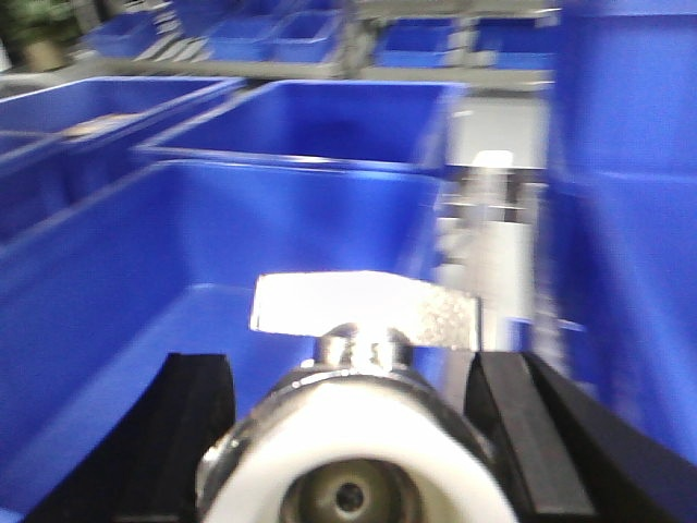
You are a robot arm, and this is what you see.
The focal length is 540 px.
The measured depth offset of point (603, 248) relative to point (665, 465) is 0.35 m.
